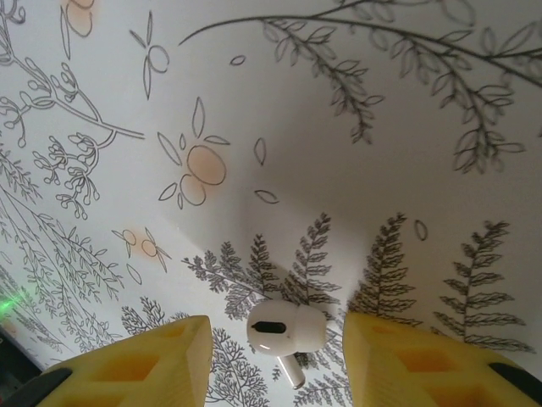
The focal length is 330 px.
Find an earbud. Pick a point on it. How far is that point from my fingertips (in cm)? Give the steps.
Where the fingertips would meet: at (277, 329), depth ≈ 9.3 cm
Earbud: at (283, 328), depth ≈ 9.0 cm
Forward = object depth − fingertip depth = 9.0 − 9.3 = -0.3 cm
Right of the fingertips ≈ 0.1 cm
Down from the fingertips ≈ -0.2 cm
Distance = √(forward² + right² + down²) = √((-0.3)² + 0.1² + (-0.2)²) = 0.4 cm
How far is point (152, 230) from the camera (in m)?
0.113
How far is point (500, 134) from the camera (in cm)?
6.3
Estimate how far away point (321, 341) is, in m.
0.092
